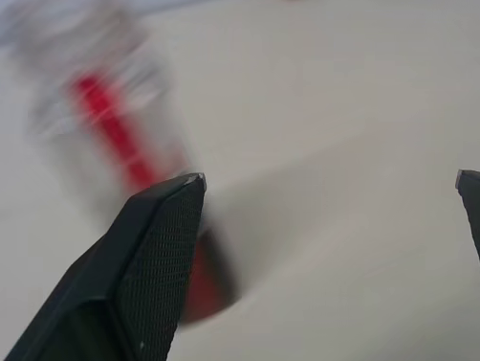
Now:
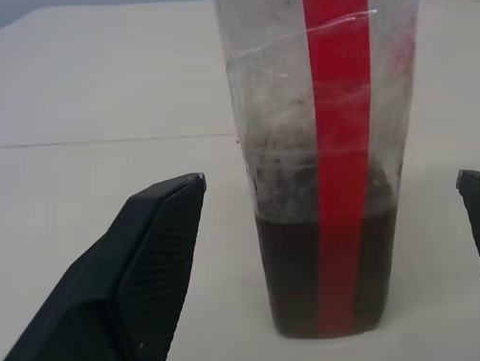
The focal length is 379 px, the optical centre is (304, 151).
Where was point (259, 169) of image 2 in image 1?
hidden
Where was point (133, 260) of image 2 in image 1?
on the gripper
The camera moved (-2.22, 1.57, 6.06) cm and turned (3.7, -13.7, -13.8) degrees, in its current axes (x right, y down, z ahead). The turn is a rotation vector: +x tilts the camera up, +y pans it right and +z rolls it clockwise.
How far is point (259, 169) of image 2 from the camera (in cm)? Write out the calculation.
Same point in image 1: hidden, so can't triangulate
Estimated depth ~ 10.1 cm
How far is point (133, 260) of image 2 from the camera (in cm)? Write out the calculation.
Same point in image 1: it moves with the camera, so can't triangulate
Estimated depth ~ 6.2 cm
